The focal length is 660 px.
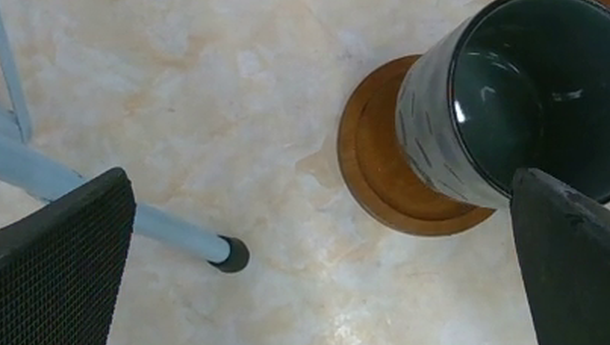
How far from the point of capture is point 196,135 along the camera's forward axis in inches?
15.51

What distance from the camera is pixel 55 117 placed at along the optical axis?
0.393 m

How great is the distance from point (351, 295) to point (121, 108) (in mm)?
176

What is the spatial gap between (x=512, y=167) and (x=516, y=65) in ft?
0.171

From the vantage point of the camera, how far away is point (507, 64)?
321 mm

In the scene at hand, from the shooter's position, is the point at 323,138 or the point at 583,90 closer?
the point at 583,90

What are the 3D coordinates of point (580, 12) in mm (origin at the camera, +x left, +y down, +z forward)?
(-114, -66, 261)

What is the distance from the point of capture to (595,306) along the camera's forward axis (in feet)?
0.347

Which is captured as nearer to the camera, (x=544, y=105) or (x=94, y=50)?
(x=544, y=105)

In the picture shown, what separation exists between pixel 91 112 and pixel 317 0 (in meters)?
0.154

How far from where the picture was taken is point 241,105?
0.397m

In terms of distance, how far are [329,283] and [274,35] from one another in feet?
0.503

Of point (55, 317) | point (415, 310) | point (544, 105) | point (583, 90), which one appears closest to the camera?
point (55, 317)

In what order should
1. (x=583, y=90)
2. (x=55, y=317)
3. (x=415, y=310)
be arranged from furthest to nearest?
(x=415, y=310)
(x=583, y=90)
(x=55, y=317)

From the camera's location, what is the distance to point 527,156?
33.1 cm

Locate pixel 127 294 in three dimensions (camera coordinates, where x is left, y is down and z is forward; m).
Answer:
(0.100, 0.068, 0.383)

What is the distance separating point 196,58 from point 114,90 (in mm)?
53

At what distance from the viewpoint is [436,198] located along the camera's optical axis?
38.5 centimetres

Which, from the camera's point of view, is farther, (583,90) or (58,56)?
(58,56)

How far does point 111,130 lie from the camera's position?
1.290 feet

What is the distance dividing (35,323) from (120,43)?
32.4cm

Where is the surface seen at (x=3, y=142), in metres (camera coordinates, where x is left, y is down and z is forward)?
(0.095, -0.010, 0.209)

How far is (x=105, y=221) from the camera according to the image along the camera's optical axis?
13.2 centimetres
